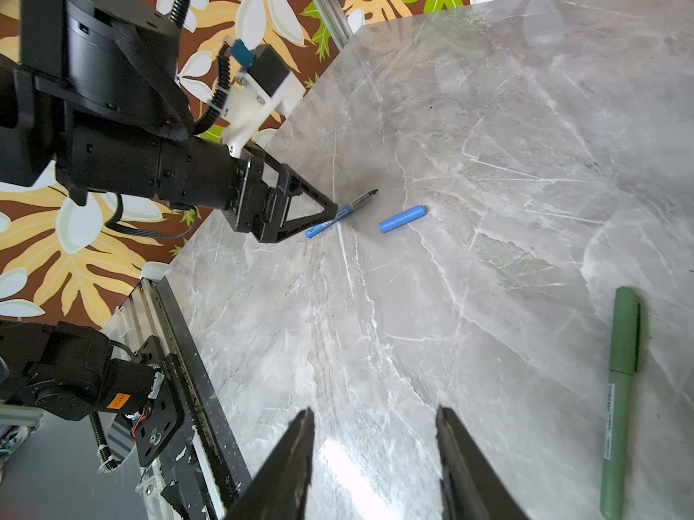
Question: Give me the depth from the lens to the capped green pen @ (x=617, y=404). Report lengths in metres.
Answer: 0.172

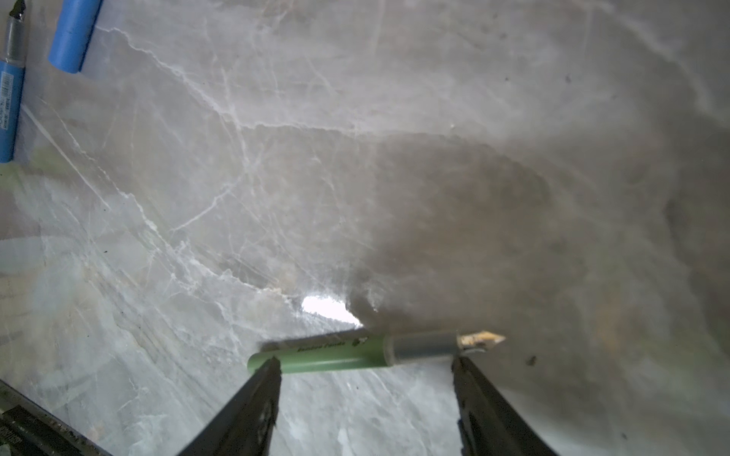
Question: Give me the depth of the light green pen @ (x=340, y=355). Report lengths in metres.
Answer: 0.116

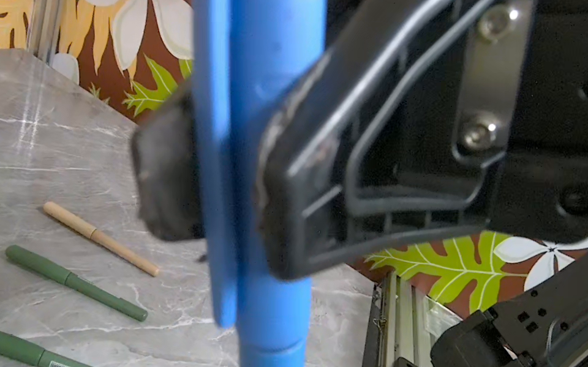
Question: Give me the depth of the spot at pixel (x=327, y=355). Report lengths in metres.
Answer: 0.472

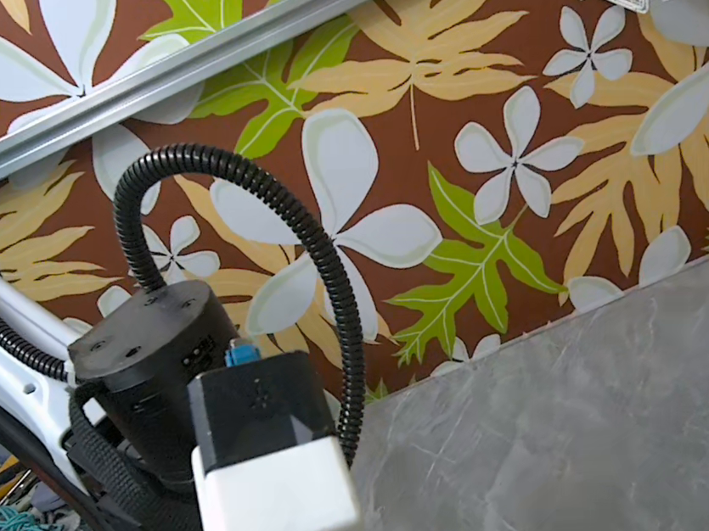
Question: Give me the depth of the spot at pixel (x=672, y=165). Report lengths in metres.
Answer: 0.687

